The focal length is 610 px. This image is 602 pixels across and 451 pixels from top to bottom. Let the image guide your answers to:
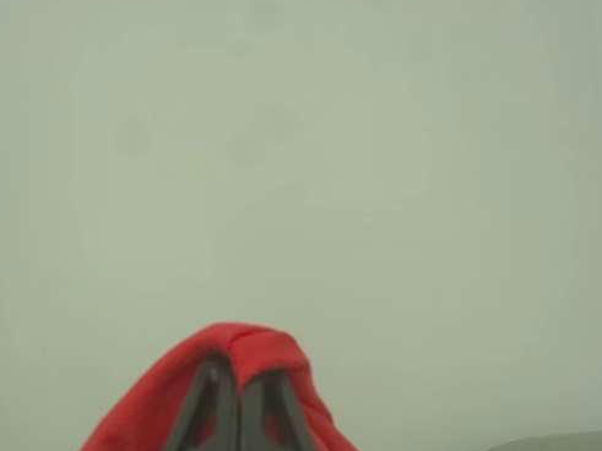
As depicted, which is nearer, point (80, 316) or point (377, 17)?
point (377, 17)

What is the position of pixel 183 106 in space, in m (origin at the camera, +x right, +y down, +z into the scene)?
(-0.106, -0.107, 0.582)

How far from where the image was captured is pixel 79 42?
0.58 meters

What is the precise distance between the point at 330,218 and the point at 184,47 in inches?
7.78

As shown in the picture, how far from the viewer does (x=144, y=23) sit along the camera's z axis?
1.877 ft

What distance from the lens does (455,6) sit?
0.53 metres

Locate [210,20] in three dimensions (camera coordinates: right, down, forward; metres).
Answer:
(-0.077, -0.173, 0.563)

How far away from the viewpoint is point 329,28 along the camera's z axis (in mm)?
549

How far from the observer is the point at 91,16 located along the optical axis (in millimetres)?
578

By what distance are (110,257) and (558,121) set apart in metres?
0.43

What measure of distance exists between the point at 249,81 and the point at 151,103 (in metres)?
0.10

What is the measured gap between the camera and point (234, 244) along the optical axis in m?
0.60

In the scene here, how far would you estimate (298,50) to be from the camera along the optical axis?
557mm

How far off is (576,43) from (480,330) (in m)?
0.25

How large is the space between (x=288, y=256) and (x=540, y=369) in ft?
0.87

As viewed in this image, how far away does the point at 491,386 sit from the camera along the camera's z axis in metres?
0.59

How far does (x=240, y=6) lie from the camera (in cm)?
55.7

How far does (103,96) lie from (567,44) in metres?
0.40

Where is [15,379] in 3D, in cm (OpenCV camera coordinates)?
(-33.1, 17.5, 67.2)
